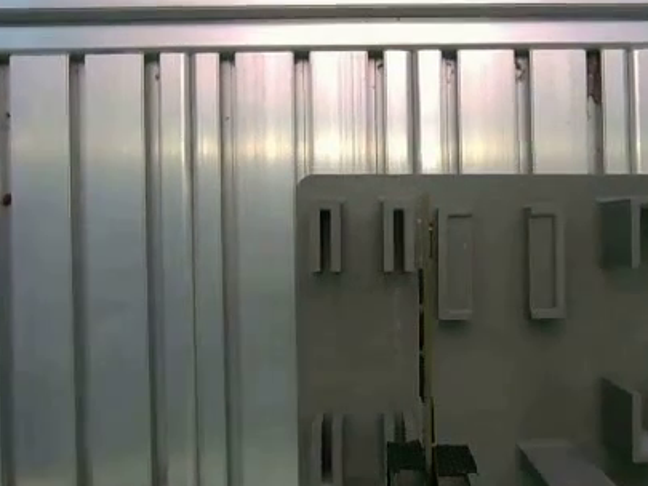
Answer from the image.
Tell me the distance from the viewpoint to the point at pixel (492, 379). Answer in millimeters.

327

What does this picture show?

A dark grey board with raised rectangular holders sits on a silvery, grooved metal surface, with two black gripper tips at the bottom edge.

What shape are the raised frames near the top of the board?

Upright, narrow rectangles

